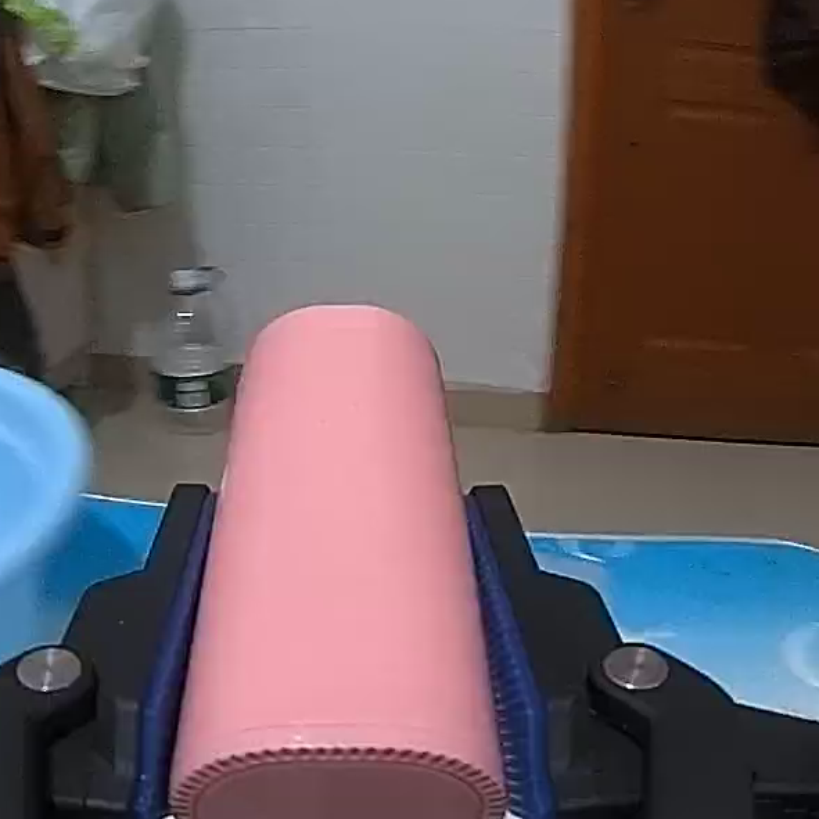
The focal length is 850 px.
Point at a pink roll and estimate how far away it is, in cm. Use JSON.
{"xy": [337, 712], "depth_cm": 7.0}
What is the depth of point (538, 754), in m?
0.068
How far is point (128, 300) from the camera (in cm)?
180.9
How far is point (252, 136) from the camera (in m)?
1.639
